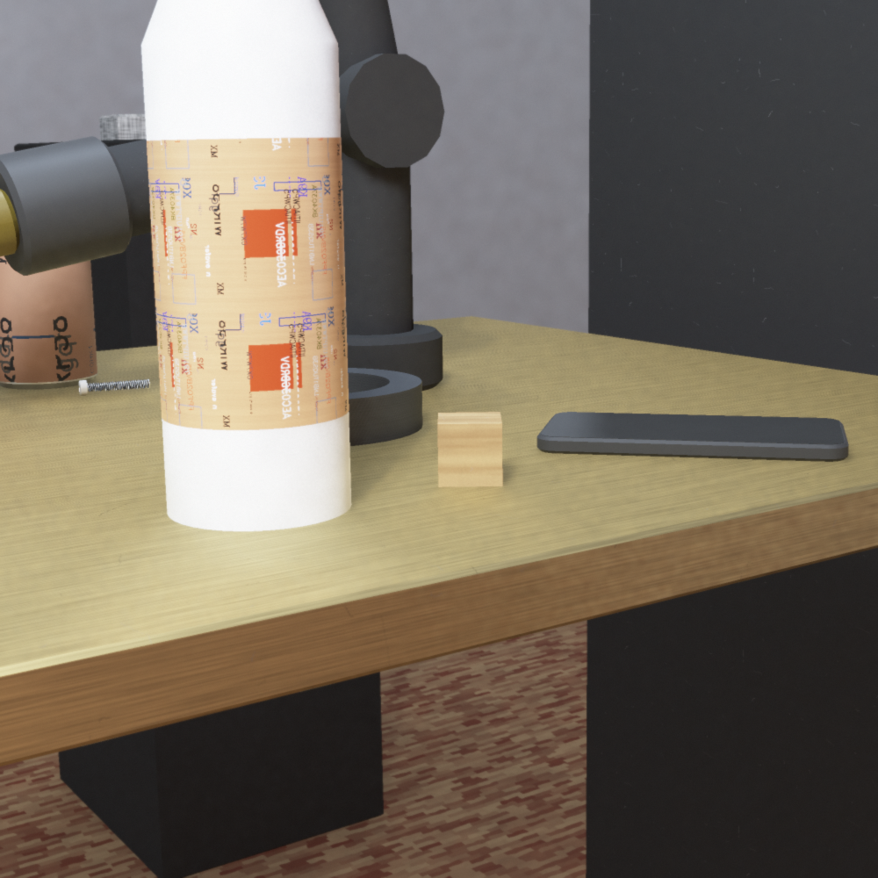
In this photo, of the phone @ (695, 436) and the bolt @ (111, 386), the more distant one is the bolt.
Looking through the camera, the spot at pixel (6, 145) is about 3603 millimeters away.
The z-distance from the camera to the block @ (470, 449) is 622 millimeters.
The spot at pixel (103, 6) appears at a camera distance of 3633 millimeters.
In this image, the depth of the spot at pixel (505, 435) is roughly 738 millimeters.
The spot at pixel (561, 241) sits 4245 millimeters from the camera.
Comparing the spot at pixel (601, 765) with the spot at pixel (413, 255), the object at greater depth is the spot at pixel (413, 255).
